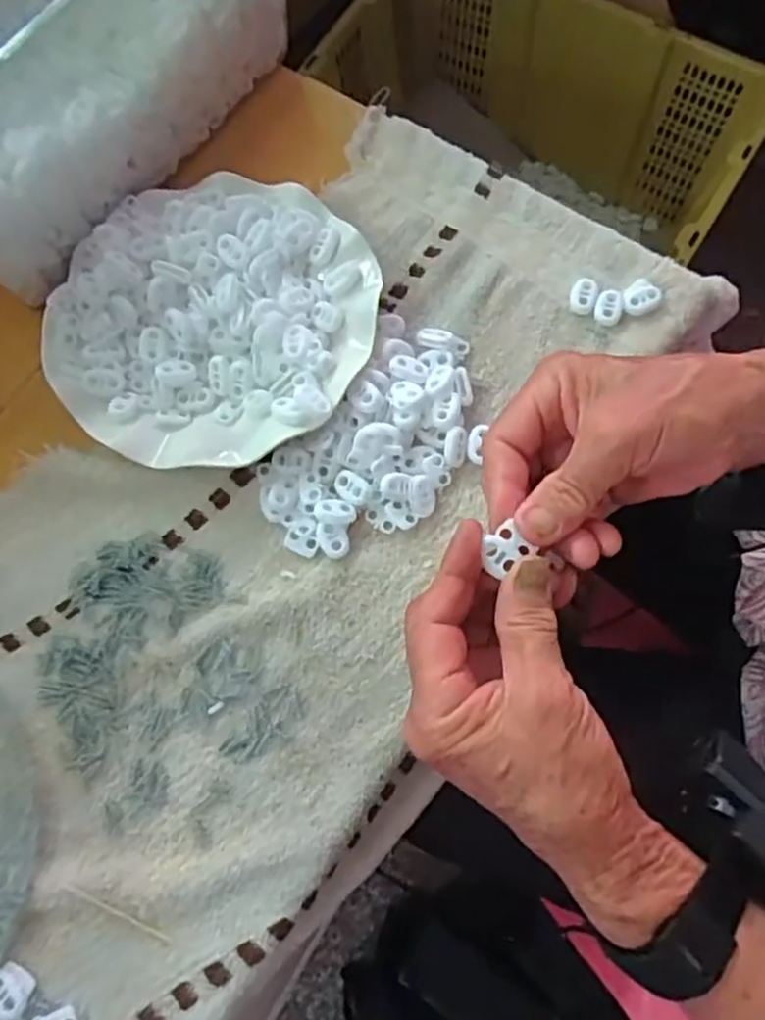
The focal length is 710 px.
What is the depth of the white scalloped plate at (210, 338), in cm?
40.5
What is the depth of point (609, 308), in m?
0.410
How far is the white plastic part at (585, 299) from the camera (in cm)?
41.8
